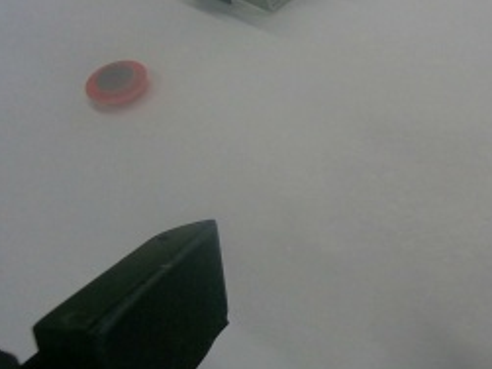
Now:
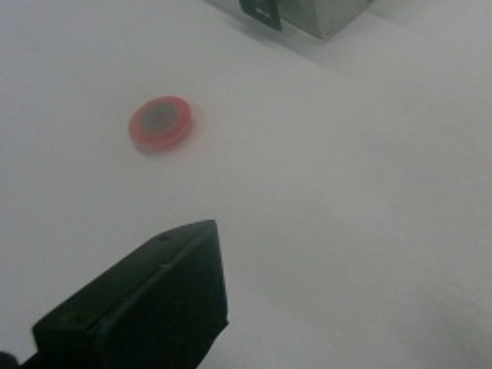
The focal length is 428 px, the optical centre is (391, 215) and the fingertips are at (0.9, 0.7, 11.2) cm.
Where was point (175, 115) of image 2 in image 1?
[132, 77]
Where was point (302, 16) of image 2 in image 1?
out of view
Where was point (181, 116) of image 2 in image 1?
[137, 78]
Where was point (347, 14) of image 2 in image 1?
out of view
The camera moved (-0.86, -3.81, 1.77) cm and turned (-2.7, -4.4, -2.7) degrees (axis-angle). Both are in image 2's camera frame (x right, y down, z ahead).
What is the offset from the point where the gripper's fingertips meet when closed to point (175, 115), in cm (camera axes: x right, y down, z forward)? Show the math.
In image 1: (132, 77)
Lens distortion: small
Without the rotation = (132, 77) rotated by (2.7, 4.4, 2.7) degrees = (178, 50)
Parallax in y = 50 - 115 = -65 px
Pixels from centre = 50 - 215 = -165 px
Depth = (focal length * move down - pixels from centre * move ahead) / parallax = (428 * (-3.81) - (-165) * 1.77) / (-65) = (-1630.68 - (-292.05)) / (-65) = -1338.63 / (-65) = 20.6 cm
Right of the camera = (x - centre x) * depth / focal length = (175 - 391) * 20.6 / 428 = -10.4 cm
Down from the camera = (y - centre y) * depth / focal length = (115 - 215) * 20.6 / 428 = -4.8 cm
From the fingertips = (right, down, depth) - fingertips = (-10.4, -4.8, 20.6) - (0.9, 0.7, 11.2) = (-11.3, -5.5, 9.4) cm
Would closing now pinch that exact spot? no
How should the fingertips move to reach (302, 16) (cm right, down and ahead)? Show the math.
In image 1: out of view, so can't triangulate
Depth: about 21.4 cm
Right of the camera = (x - centre x) * depth / focal length = (302 - 391) * 21.4 / 428 = -4.5 cm
Down from the camera = (y - centre y) * depth / focal length = (16 - 215) * 21.4 / 428 = -9.9 cm
From the fingertips = (right, down, depth) - fingertips = (-4.5, -9.9, 21.4) - (0.9, 0.7, 11.2) = (-5.4, -10.6, 10.2) cm
Would closing now pinch that exact spot? no
